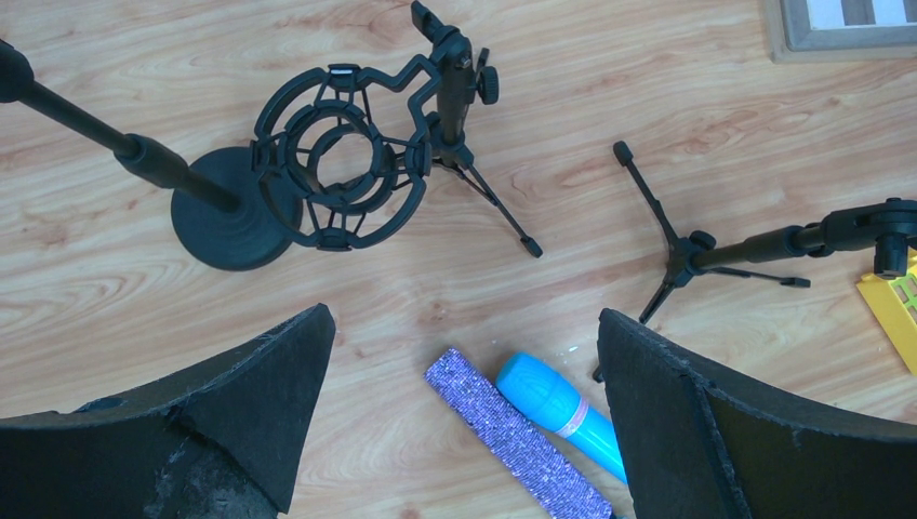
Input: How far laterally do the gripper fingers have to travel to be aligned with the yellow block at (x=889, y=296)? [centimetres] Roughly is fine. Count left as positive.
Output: -37
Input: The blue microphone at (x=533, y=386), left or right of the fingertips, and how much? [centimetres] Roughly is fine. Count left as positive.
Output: -5
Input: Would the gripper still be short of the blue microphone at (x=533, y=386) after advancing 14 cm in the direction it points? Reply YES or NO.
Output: NO
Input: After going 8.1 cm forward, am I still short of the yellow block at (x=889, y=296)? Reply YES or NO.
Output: YES
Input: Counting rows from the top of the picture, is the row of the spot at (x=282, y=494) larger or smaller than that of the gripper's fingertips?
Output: larger
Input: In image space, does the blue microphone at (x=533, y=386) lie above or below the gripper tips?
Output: below
